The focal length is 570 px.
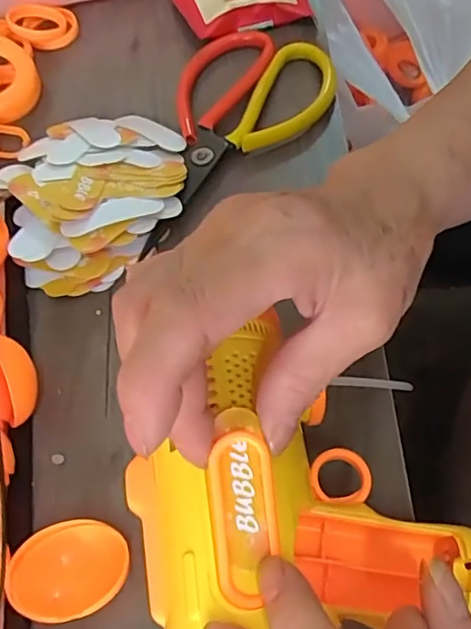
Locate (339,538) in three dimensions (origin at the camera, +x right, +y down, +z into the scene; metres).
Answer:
(0.041, 0.088, 0.212)

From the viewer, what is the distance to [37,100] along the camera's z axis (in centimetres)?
37.3

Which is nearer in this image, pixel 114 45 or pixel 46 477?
pixel 46 477

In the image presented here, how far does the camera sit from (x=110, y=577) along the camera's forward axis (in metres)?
0.219

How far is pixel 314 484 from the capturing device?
21.5 centimetres

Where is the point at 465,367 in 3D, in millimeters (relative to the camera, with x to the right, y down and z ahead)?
(151, 36, 354)

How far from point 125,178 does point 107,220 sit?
0.033 metres

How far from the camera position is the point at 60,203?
298mm

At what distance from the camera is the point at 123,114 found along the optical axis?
36.6 centimetres

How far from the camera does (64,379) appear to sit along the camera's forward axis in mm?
283

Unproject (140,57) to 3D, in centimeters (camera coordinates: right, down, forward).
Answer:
(-5.7, -16.0, 39.1)

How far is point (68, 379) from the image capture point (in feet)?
0.929

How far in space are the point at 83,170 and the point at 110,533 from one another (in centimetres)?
18.8

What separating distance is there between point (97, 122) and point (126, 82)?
0.151 feet

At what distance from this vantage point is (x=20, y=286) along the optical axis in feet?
1.006

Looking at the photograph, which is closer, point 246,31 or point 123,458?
point 123,458

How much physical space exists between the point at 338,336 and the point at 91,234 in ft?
0.520

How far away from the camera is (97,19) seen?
1.370ft

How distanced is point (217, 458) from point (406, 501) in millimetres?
102

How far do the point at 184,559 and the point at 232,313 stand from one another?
8.5 centimetres
